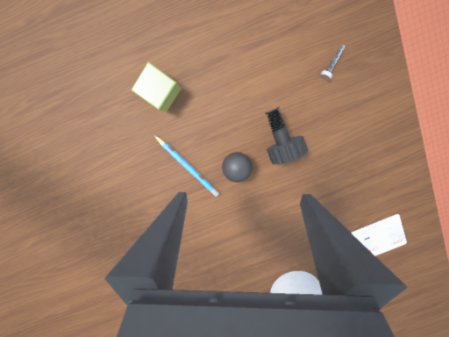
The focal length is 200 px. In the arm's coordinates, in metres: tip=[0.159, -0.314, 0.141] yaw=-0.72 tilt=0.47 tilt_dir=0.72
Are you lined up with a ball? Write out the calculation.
Ball: at (237, 167)
Spot straight below the gripper: (234, 173)
Offset right in the image: about 0.003 m
Offset up in the image: about 0.007 m
Image right, in the arm's axes = (cos(yaw), sin(yaw)) = (cos(-0.72), sin(-0.72)) = (0.752, -0.659)
Image up, in the arm's axes = (-sin(yaw), cos(yaw)) = (0.659, 0.752)
Move = offset right * image right + offset up * image up = 0.003 * (0.752, -0.659) + 0.007 * (0.659, 0.752) = (0.007, 0.003) m
Target = tip + move = (0.159, -0.314) + (0.007, 0.003) = (0.166, -0.311) m
Length of the move = sqrt(0.007^2 + 0.003^2) = 0.008 m
Lined up (within 0.02 m)? 0.008 < 0.02, so yes
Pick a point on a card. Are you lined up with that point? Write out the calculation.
Card: at (382, 235)
Spot straight below the gripper: (234, 173)
Offset right in the image: about 0.236 m
Offset up in the image: about -0.110 m
Image right, in the arm's axes = (cos(yaw), sin(yaw)) = (cos(-0.72), sin(-0.72)) = (0.752, -0.659)
Image up, in the arm's axes = (-sin(yaw), cos(yaw)) = (0.659, 0.752)
Move = offset right * image right + offset up * image up = 0.236 * (0.752, -0.659) + (-0.110) * (0.659, 0.752) = (0.105, -0.238) m
Target = tip + move = (0.159, -0.314) + (0.105, -0.238) = (0.264, -0.552) m
Length of the move = sqrt(0.105^2 + (-0.238)^2) = 0.260 m
Lined up (within 0.02 m)? 0.260 >= 0.02, so no
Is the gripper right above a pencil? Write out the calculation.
Pencil: at (188, 167)
Spot straight below the gripper: (234, 173)
Offset right in the image: about -0.062 m
Offset up in the image: about 0.001 m
Image right, in the arm's axes = (cos(yaw), sin(yaw)) = (cos(-0.72), sin(-0.72)) = (0.752, -0.659)
Image up, in the arm's axes = (-sin(yaw), cos(yaw)) = (0.659, 0.752)
Move = offset right * image right + offset up * image up = -0.062 * (0.752, -0.659) + 0.001 * (0.659, 0.752) = (-0.046, 0.042) m
Target = tip + move = (0.159, -0.314) + (-0.046, 0.042) = (0.113, -0.272) m
Length of the move = sqrt((-0.046)^2 + 0.042^2) = 0.062 m
Lined up (within 0.02 m)? 0.062 >= 0.02, so no
